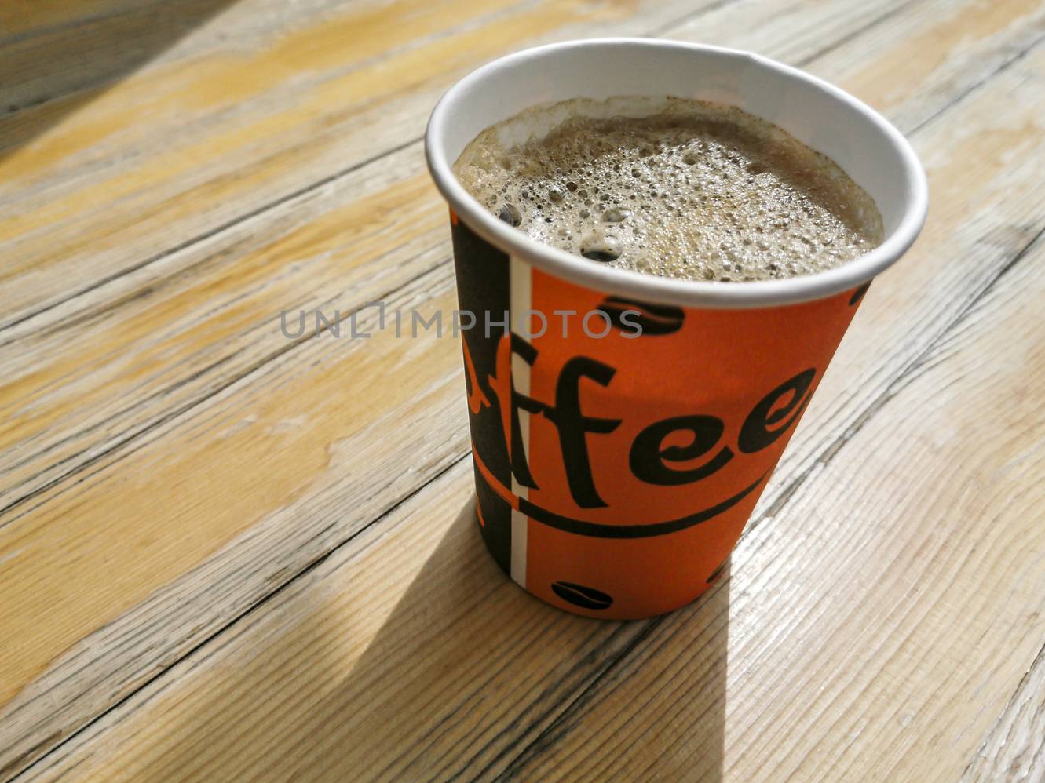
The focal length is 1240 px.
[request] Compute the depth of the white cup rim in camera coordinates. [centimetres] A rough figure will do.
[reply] 18 centimetres
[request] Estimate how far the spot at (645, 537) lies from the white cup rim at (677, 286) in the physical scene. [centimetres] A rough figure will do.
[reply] 6 centimetres
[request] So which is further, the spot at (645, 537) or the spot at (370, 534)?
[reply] The spot at (370, 534)
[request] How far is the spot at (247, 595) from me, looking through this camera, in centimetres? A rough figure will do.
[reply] 25 centimetres
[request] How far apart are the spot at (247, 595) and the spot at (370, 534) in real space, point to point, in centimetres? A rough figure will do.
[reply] 3 centimetres
